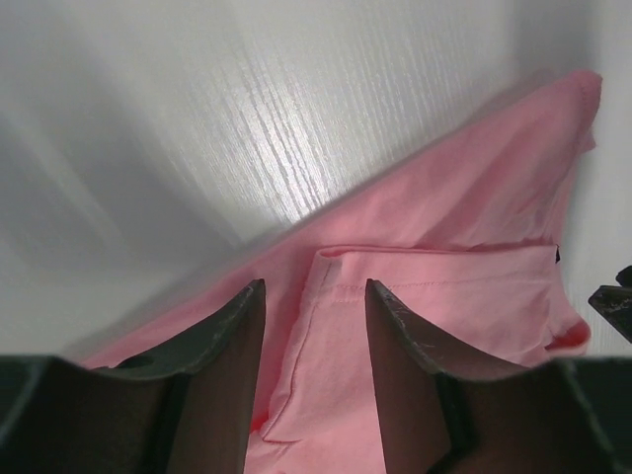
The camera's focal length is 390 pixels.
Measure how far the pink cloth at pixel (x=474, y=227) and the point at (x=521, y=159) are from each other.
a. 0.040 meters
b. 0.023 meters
a.
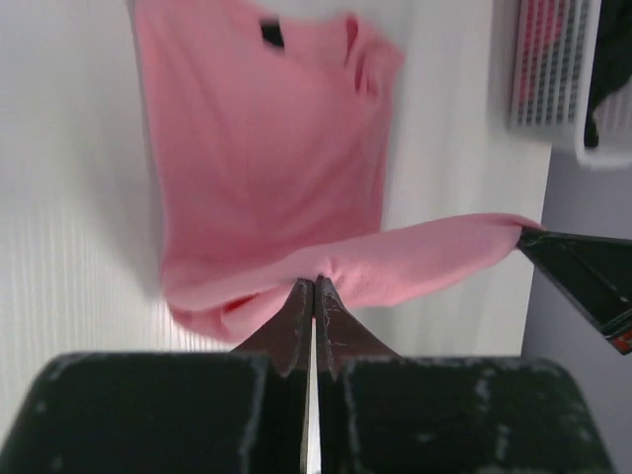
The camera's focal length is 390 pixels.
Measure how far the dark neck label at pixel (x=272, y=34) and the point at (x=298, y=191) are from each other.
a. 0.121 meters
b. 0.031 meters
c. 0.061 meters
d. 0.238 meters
a.
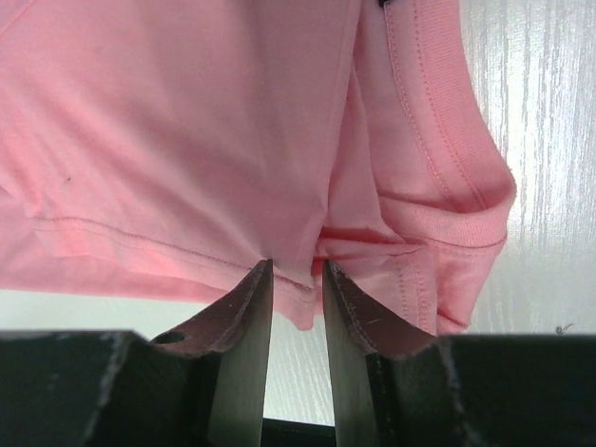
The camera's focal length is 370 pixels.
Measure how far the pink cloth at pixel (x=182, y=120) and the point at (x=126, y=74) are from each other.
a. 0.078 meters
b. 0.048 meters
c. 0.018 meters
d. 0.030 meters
d.
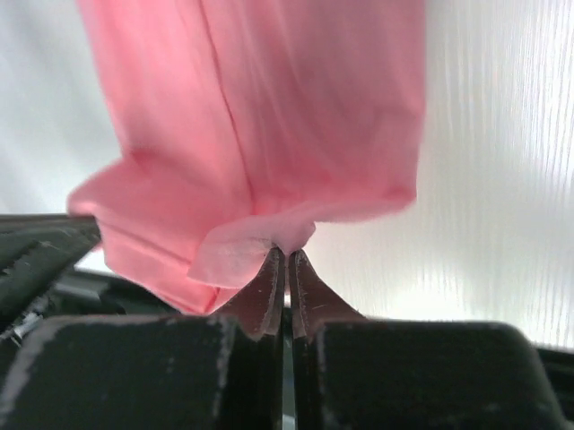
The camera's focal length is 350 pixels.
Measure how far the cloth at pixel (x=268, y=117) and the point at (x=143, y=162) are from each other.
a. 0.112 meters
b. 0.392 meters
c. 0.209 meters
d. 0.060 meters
a.
